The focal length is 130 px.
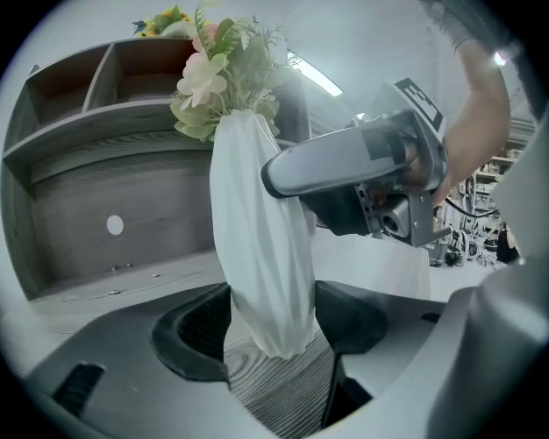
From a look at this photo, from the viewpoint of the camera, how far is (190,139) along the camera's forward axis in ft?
0.896

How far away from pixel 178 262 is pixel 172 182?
0.201m

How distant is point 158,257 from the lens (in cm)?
27.1

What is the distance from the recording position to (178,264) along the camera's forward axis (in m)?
0.270

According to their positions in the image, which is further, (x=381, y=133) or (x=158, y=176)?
(x=158, y=176)

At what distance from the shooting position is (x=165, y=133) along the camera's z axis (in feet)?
0.758

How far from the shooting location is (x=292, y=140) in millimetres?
439

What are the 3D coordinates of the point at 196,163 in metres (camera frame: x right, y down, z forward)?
(-0.210, -0.150, 0.308)

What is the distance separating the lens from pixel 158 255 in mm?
271

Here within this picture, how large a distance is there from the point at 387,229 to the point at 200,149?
1.334ft

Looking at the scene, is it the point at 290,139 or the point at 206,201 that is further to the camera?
the point at 290,139

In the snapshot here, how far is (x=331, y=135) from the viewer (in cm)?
5.8

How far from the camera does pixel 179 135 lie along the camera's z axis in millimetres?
253

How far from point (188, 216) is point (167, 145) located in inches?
7.49

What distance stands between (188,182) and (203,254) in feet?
0.642

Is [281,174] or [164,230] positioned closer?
[281,174]

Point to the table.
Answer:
[277,393]

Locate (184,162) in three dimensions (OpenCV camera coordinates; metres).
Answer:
(-0.234, -0.148, 0.289)
